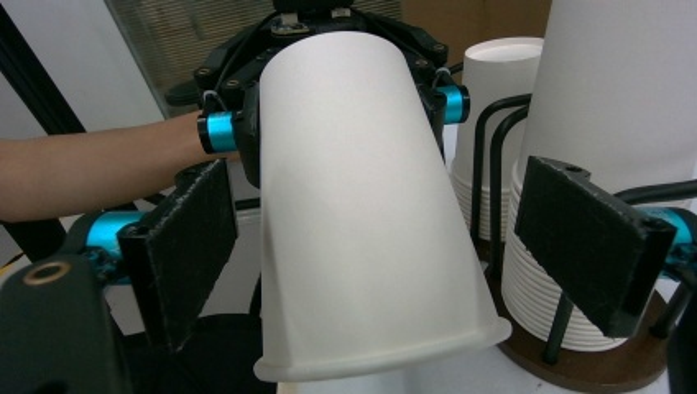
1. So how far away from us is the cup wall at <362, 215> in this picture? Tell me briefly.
87 millimetres from the camera.
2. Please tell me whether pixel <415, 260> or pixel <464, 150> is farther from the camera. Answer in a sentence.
Pixel <464, 150> lies farther out.
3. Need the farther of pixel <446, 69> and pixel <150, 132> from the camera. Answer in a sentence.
Pixel <150, 132> lies farther out.
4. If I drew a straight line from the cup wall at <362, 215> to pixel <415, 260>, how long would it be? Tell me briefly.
roughly 16 millimetres
